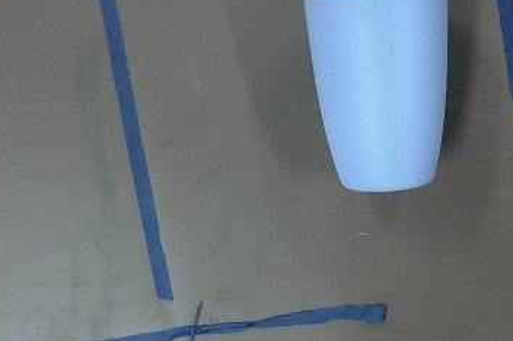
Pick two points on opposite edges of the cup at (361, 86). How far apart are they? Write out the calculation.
Actual size ≈ 6.9 cm
Endpoints: (316, 86), (445, 86)
Apparent size = 445 - 316 = 129 px
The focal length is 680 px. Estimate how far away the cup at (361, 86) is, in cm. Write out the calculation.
Depth = focal length · actual size / apparent size = 680 · 6.9 / 129 = 36.4 cm
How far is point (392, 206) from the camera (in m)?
0.42
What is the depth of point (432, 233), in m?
0.42
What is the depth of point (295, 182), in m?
0.42
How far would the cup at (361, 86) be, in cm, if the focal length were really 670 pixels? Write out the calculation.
Depth = focal length · actual size / apparent size = 670 · 6.9 / 129 = 35.8 cm
